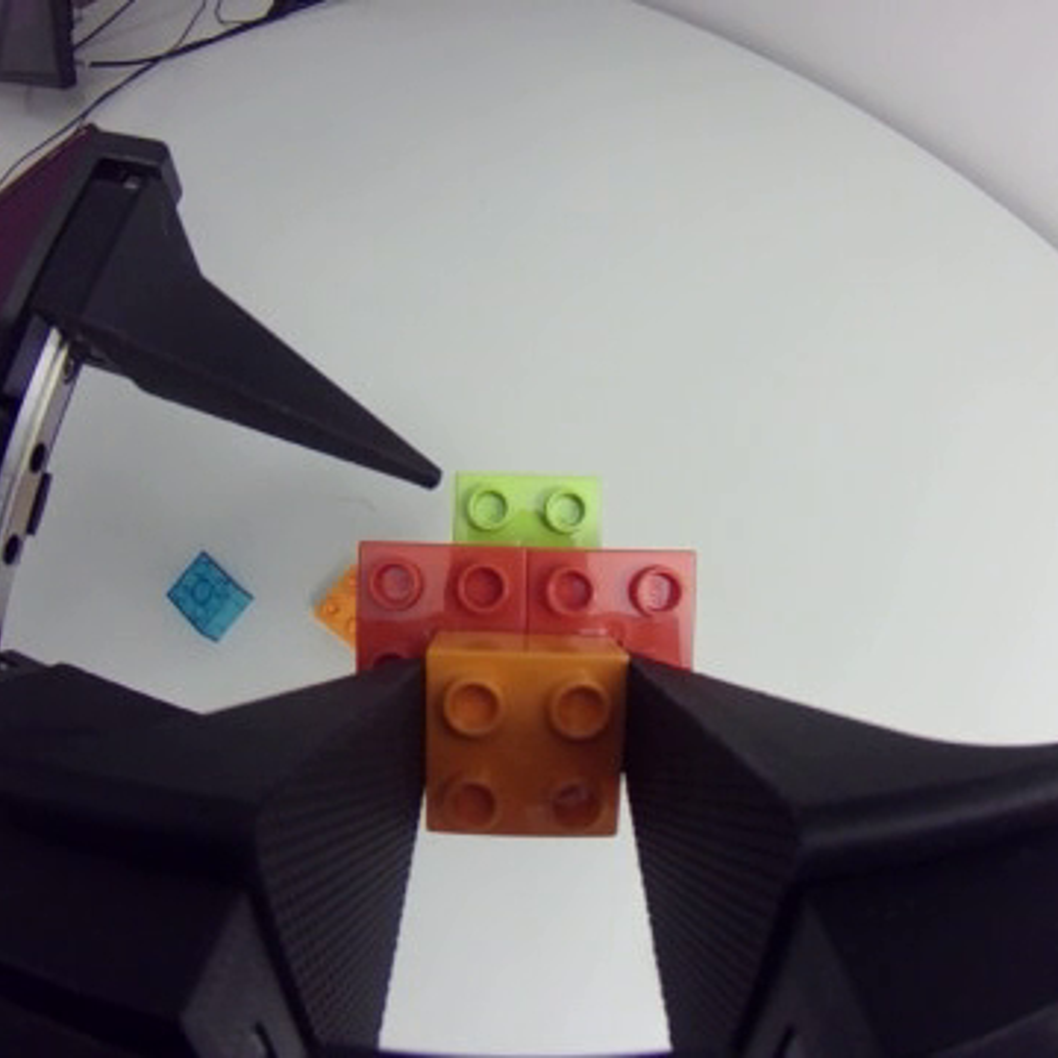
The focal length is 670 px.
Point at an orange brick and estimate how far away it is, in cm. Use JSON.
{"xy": [524, 692], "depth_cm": 10.1}
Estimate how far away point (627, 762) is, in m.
0.10
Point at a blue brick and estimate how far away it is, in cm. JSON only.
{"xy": [213, 601], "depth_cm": 29.8}
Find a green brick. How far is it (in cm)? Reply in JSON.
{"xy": [518, 509], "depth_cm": 14.2}
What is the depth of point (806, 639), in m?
0.30
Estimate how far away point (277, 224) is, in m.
0.44
